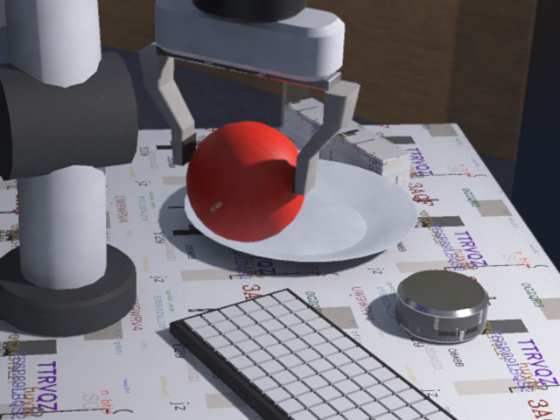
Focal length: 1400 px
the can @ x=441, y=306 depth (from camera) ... 1.27 m
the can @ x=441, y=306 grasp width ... 0.08 m
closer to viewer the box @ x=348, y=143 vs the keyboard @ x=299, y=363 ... the keyboard
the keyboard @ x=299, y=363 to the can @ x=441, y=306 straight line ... 0.15 m
